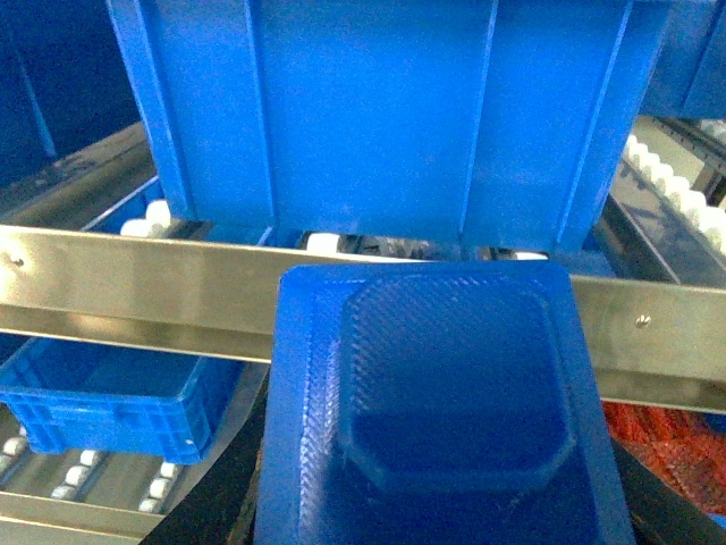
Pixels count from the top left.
Prompt: Estimate the distance between the camera and the surface at <583, 425>. Give it in centimeters.
Response: Around 6.2 centimeters.

Prompt: The riveted steel rail seen at <115, 290> vs the surface at <125, 443>, which is nearer the lens?
Response: The riveted steel rail seen at <115, 290> is closer.

Prompt: What's the distance from my viewpoint to the surface at <560, 317>? Give it in centimeters.
Response: 6.7 centimeters from the camera.

Prompt: Which is nearer in depth, the surface at <101, 484> or the surface at <133, 66>?
Response: The surface at <133, 66> sits closer.

